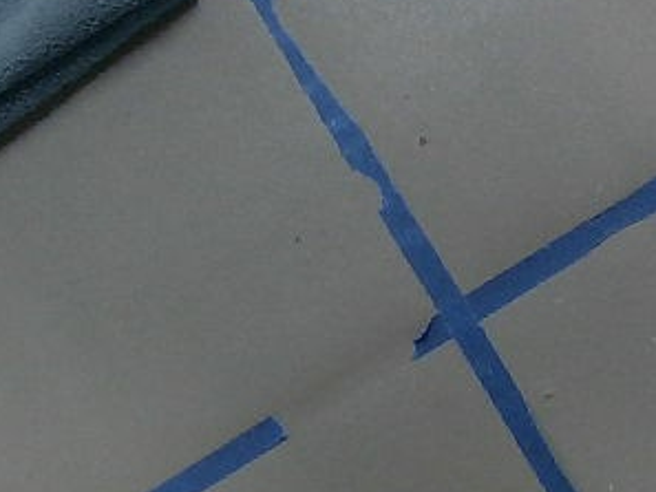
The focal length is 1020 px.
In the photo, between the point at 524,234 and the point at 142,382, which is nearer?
the point at 524,234

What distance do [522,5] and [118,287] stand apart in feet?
0.566

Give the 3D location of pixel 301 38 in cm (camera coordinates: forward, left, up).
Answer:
(36.2, 0.9, 7.3)

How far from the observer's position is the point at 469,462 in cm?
33.4

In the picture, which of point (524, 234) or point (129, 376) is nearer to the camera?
point (524, 234)

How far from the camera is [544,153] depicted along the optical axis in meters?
0.337

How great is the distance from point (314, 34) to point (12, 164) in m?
0.123

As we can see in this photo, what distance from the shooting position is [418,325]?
0.342m

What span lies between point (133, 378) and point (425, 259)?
0.113 meters

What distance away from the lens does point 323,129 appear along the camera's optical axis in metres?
0.357

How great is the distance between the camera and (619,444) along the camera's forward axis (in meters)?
0.323

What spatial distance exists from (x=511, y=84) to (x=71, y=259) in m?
0.169

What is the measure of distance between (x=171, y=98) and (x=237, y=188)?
42 mm

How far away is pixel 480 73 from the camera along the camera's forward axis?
0.345 metres

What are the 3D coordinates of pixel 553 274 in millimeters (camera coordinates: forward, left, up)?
(333, -74, -9)

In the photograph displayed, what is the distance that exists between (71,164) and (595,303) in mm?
194

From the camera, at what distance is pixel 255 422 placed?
35.3cm

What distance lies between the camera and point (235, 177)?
364 mm

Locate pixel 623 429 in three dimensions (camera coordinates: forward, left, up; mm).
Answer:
(323, -95, -59)

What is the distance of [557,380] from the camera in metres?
0.329
